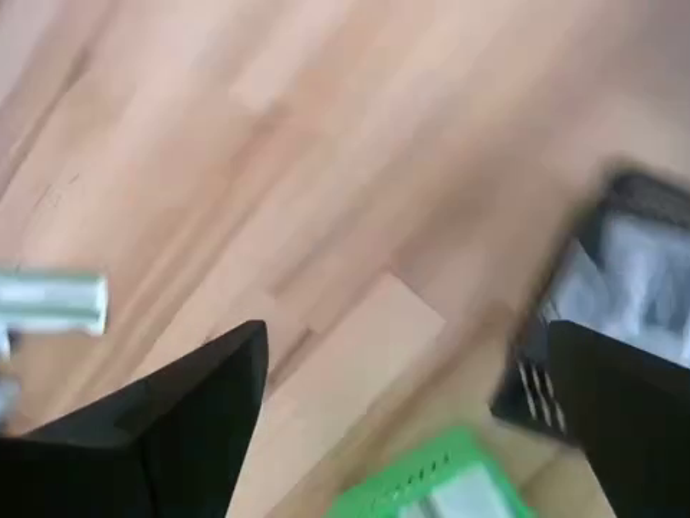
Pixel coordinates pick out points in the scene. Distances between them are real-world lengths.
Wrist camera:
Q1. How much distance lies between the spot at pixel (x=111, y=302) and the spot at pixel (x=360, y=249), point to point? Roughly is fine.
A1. roughly 14 centimeters

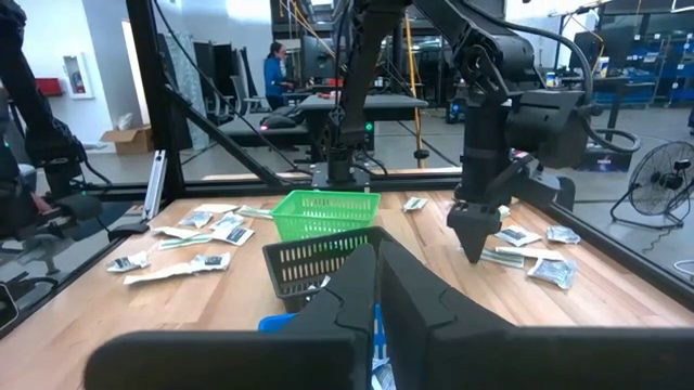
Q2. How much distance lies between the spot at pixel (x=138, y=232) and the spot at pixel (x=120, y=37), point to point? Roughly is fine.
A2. roughly 434 centimeters

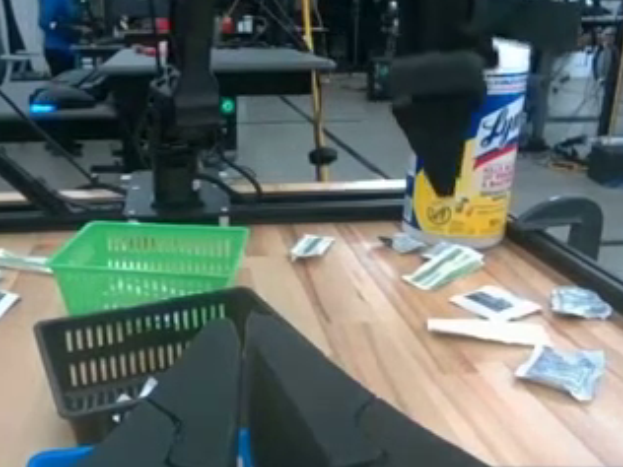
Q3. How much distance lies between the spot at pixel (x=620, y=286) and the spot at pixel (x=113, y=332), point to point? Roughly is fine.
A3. roughly 43 centimeters

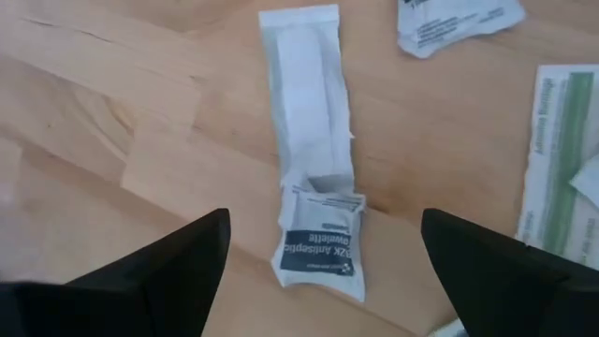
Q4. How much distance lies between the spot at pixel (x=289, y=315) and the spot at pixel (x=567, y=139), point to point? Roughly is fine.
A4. roughly 15 centimeters

